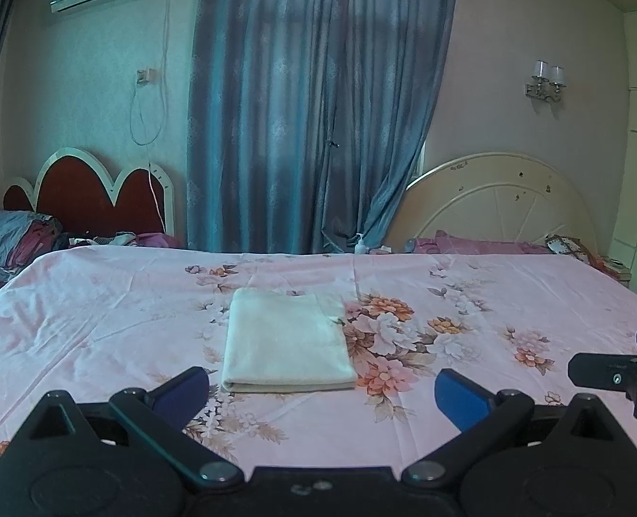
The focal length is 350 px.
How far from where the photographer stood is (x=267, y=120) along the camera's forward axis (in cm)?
183.0

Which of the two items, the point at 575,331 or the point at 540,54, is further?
the point at 540,54

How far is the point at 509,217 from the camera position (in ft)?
6.92

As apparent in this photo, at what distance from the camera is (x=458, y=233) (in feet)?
6.96

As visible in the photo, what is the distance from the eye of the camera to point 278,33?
1643mm

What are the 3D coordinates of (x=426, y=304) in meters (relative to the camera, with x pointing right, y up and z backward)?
(0.231, -0.096, -0.725)

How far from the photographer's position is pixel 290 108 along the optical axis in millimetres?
1805

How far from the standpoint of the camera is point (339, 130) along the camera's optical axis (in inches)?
73.54

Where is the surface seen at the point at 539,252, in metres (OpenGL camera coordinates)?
(1.497, 0.071, -2.061)

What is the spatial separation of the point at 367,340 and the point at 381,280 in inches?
10.79

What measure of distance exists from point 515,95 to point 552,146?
464 millimetres

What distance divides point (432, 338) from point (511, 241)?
195.2 cm

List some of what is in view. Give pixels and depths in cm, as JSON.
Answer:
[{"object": "bed", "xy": [96, 326], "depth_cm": 54.7}]

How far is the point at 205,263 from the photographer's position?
0.85 meters

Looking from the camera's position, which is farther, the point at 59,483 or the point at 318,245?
the point at 318,245

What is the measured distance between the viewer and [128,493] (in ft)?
0.16

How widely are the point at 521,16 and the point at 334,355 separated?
2.52 m

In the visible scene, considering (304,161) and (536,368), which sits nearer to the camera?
(536,368)
